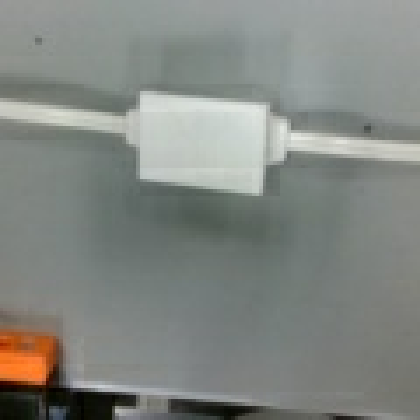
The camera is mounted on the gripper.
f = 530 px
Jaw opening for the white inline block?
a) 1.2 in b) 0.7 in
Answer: a
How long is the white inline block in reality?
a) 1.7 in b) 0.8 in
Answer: a
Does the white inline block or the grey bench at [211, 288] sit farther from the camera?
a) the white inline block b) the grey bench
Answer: b
